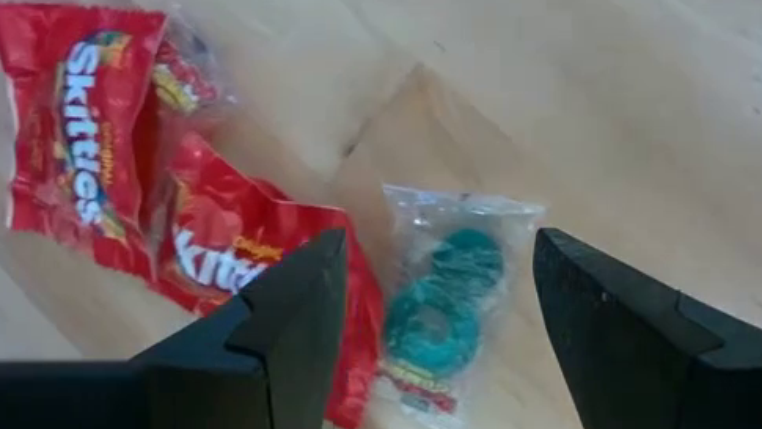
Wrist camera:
<question>The red candy packet at (74, 49) - up or down from the tool axis in the wrist image?
[1] down
[2] up</question>
<answer>2</answer>
<question>left shift needed to align gripper with the red candy packet at (74, 49)?
[1] No
[2] Yes</question>
<answer>2</answer>
<question>How far does the arm still need to advance before the fingertips are even with the red candy packet at (74, 49)?
[1] 2 cm
[2] 3 cm
[3] 7 cm
[4] 1 cm</question>
<answer>3</answer>
